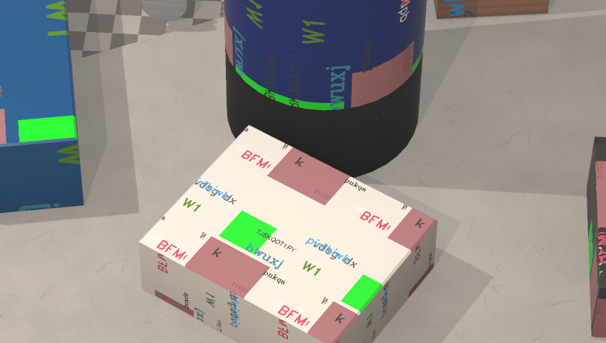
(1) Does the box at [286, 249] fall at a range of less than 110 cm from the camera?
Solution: yes
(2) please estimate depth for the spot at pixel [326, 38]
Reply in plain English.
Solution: Maybe 78.8 cm.
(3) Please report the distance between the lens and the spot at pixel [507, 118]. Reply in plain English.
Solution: About 86.8 cm.
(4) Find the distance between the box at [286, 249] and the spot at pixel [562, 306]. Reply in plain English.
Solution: Around 10.5 cm, point to point.
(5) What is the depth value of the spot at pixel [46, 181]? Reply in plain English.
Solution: Depth: 82.3 cm.
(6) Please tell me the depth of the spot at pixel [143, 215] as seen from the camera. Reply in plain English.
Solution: Depth: 83.4 cm.
